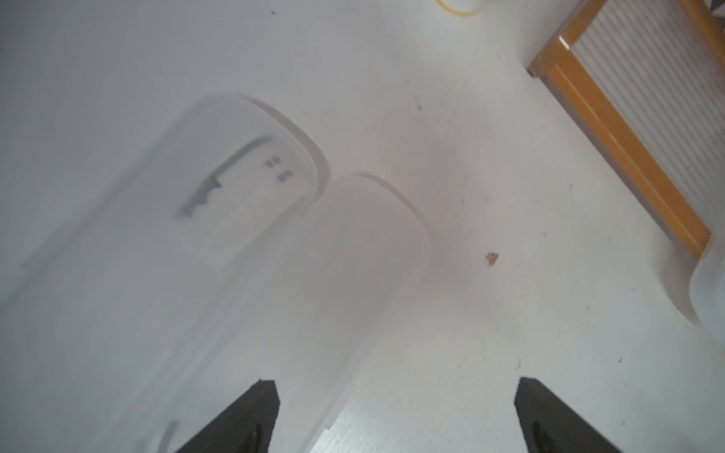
What's the distance to the spot at [98, 410] from the camera position?
126 mm
depth of the spot at [81, 341]
128 mm
What's the distance to the spot at [438, 83] from the camera position?
191 mm
